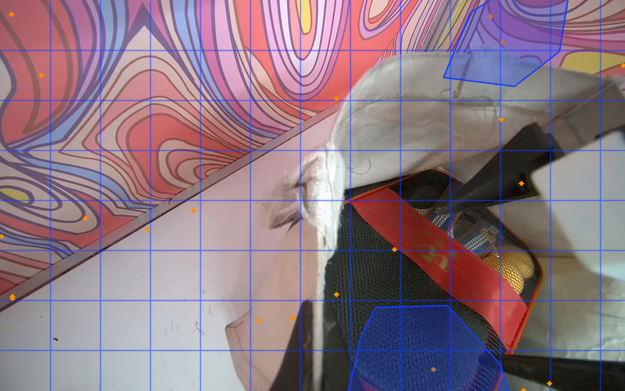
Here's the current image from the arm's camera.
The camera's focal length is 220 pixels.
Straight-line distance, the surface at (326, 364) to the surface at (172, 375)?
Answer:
About 377 mm.
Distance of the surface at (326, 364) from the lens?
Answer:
About 68 mm.
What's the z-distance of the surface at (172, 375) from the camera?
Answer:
About 313 mm.
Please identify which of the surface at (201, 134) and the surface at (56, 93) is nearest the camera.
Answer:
The surface at (56, 93).
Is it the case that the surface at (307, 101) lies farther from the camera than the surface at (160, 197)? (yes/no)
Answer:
Yes.
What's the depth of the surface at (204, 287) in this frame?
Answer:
About 366 mm.
